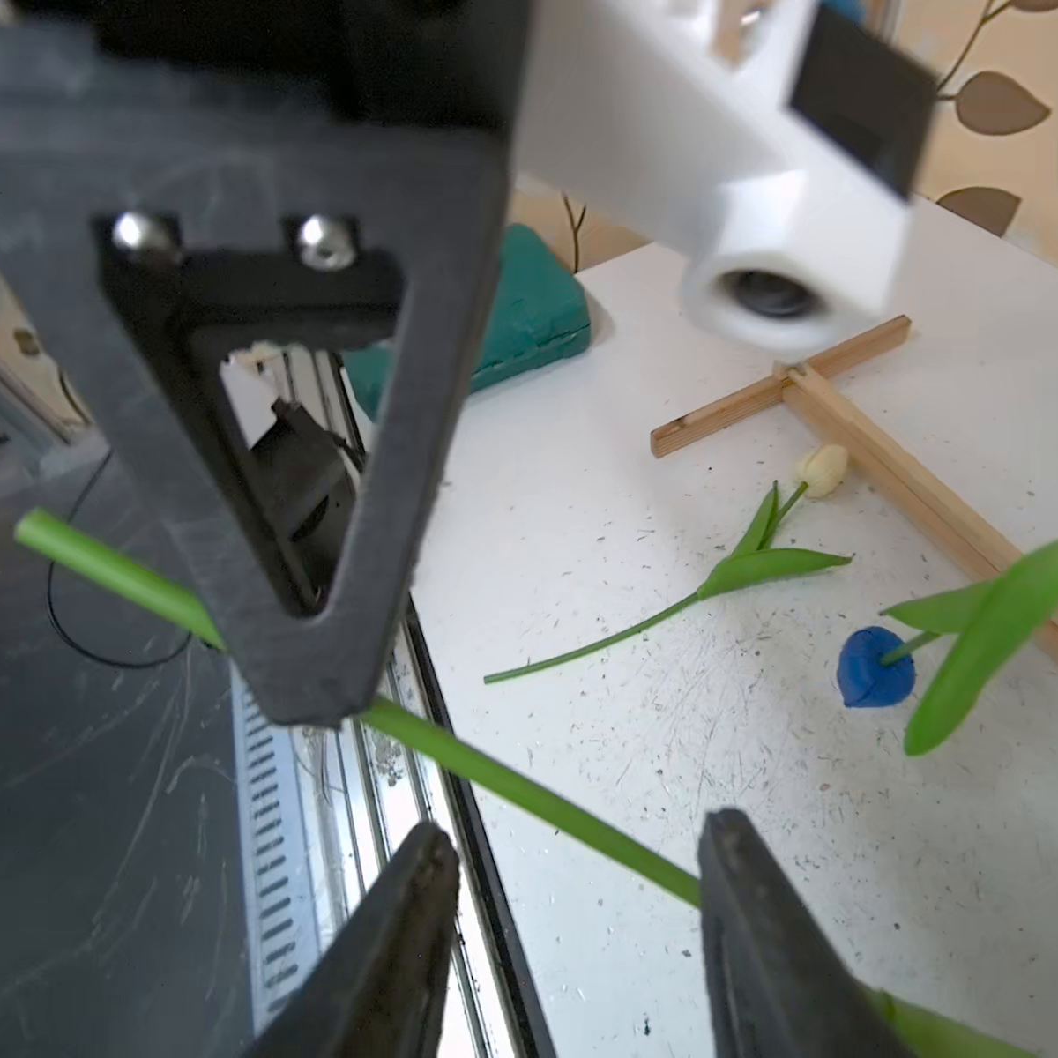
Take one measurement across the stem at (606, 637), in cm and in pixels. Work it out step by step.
True size ≈ 15.7 cm
Opposite edges: (491, 684), (697, 601)
Size in the image = √((697 - 491)² + (684 - 601)²) = 222 px
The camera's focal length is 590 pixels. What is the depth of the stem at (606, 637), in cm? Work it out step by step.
Depth = focal length × true size / size in the image = 590 × 15.7 / 222 = 41.7 cm
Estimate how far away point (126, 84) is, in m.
0.060
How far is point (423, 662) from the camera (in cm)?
44.4
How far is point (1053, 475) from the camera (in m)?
0.452
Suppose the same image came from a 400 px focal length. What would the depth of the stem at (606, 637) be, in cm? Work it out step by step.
Depth = focal length × true size / size in the image = 400 × 15.7 / 222 = 28.3 cm
